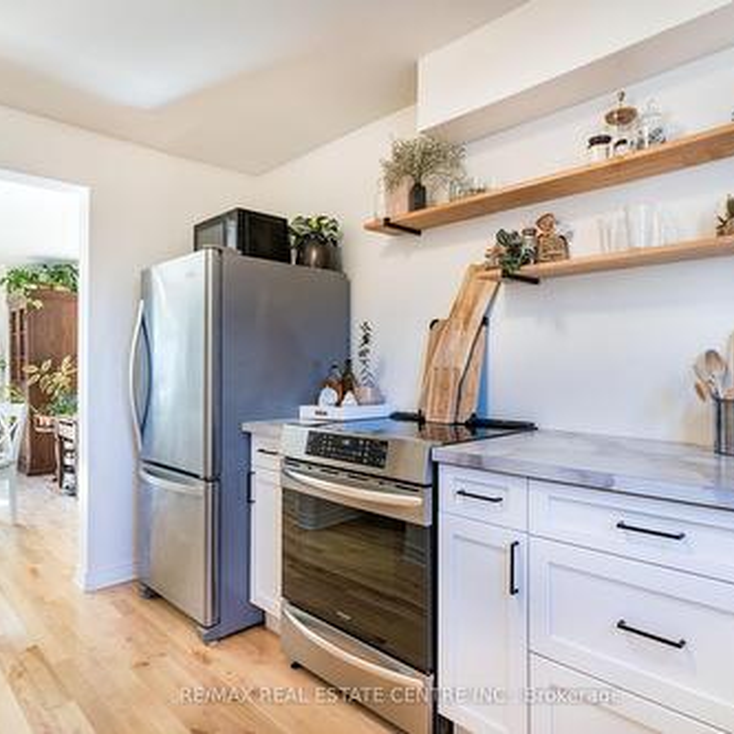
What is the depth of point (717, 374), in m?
1.60
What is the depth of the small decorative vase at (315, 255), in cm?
280.7
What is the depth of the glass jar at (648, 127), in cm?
175.1
